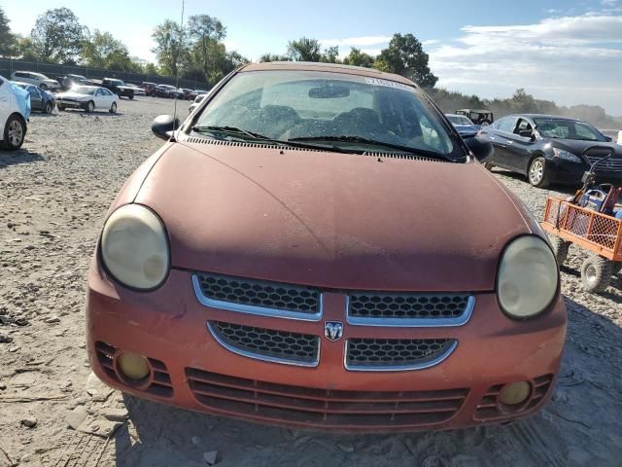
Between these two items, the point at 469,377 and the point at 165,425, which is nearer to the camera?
the point at 469,377

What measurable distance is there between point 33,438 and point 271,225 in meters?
1.25

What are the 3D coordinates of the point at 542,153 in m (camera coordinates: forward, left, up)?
(10.27, -4.51, 1.56)

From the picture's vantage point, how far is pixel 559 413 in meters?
2.56

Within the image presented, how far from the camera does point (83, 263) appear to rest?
13.1ft

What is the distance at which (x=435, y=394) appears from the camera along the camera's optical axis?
6.17 feet

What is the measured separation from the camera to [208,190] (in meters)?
2.17

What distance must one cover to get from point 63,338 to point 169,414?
0.93 metres

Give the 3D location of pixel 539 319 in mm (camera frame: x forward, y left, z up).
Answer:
(1957, -849, -319)

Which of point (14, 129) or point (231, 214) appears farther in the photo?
point (14, 129)

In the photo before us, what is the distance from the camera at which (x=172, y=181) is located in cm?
221

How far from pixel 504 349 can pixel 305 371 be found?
72 centimetres

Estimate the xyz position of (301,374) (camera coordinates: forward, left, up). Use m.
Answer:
(1.77, 0.03, -0.47)

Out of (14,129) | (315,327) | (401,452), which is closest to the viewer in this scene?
(315,327)

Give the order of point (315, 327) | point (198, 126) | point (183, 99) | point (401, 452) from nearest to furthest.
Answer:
point (315, 327), point (401, 452), point (198, 126), point (183, 99)

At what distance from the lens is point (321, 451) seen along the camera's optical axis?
2.13 metres

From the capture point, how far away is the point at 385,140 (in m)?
2.96

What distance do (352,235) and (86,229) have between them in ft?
12.3

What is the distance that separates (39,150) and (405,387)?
9.67 metres

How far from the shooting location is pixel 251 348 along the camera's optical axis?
1798mm

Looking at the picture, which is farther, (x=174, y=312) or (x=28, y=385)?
(x=28, y=385)

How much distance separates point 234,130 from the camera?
9.39 feet

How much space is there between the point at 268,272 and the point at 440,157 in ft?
4.87
